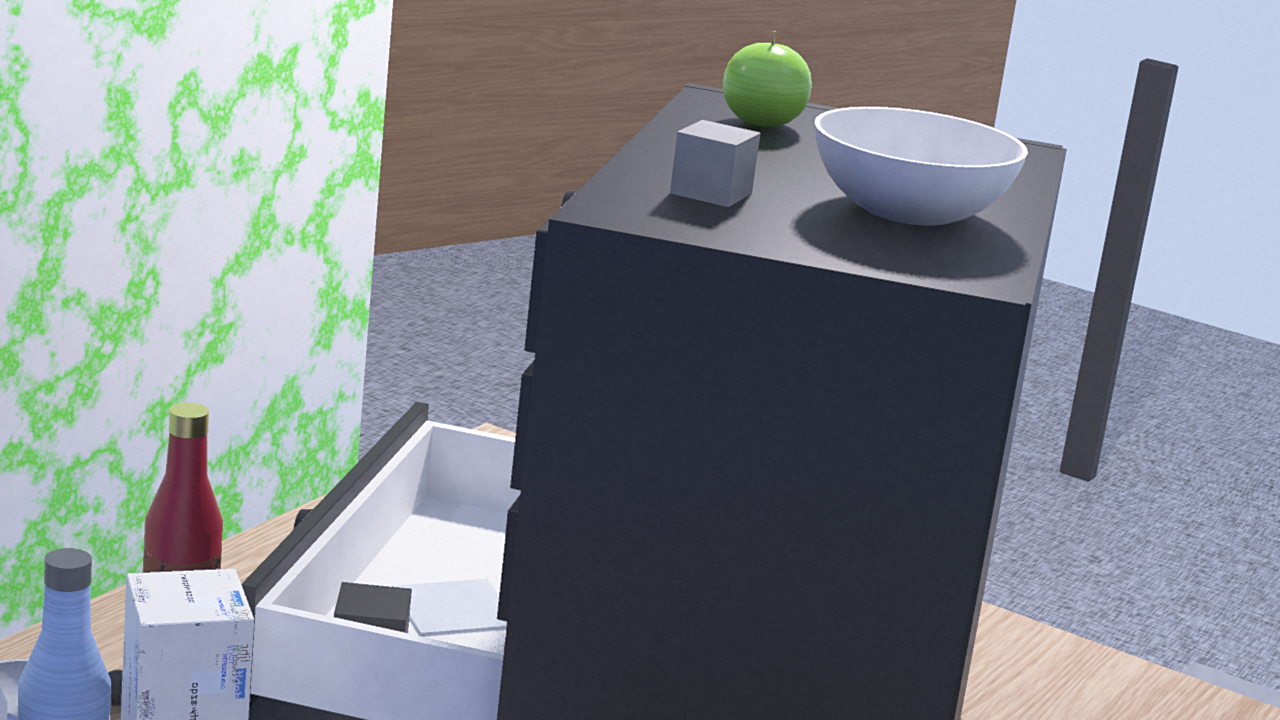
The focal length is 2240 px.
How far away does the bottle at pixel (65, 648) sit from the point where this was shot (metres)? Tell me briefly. The bottle at pixel (65, 648) sits 1.5 m from the camera.
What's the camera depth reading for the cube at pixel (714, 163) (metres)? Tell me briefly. The depth of the cube at pixel (714, 163) is 1.4 m.
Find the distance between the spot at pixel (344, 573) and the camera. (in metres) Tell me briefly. The depth of the spot at pixel (344, 573) is 1.7 m.
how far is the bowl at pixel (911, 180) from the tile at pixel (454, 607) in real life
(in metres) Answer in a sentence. The direct distance between the tile at pixel (454, 607) and the bowl at pixel (911, 180) works out to 0.5 m.
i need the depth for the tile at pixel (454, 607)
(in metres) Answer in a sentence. Judging by eye, the tile at pixel (454, 607) is 1.7 m from the camera.
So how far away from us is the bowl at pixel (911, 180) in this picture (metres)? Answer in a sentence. The camera is separated from the bowl at pixel (911, 180) by 1.4 m.
